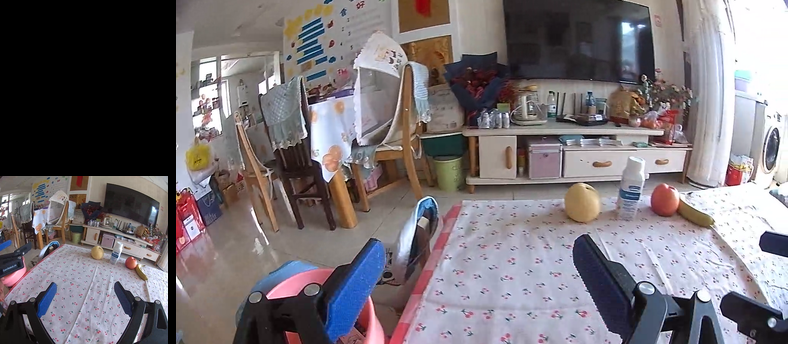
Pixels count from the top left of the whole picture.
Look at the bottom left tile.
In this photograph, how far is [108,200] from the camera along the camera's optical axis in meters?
1.20

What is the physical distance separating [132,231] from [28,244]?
5.733ft

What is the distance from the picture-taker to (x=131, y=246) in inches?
51.16

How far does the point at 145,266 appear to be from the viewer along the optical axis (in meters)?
0.47

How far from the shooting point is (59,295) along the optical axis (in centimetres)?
26.7

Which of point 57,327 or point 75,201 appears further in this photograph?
point 75,201

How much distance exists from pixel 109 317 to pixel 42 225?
150.1 cm

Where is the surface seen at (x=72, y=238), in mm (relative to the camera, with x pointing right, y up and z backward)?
(-246, 484, -1695)

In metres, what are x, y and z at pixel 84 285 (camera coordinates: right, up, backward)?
(0.003, -0.106, -0.324)

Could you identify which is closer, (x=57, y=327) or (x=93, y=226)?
(x=57, y=327)

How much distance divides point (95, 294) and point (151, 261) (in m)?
1.90

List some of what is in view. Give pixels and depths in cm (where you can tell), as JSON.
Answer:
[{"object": "red apple", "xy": [130, 262], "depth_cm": 41.8}, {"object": "pink bin", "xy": [14, 274]}, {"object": "white bottle", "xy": [116, 253], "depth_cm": 42.4}, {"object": "yellow pear", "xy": [97, 252], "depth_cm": 45.9}, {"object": "tablecloth", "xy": [85, 269], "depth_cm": 40.9}, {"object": "banana", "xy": [141, 272], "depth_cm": 37.6}]

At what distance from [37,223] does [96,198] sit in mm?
1253

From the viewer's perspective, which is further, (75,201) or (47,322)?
(75,201)

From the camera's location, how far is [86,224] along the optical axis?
56.83 inches

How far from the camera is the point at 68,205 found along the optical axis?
3.531 feet

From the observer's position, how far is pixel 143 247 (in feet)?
4.05

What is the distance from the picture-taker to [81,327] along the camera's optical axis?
17.7cm
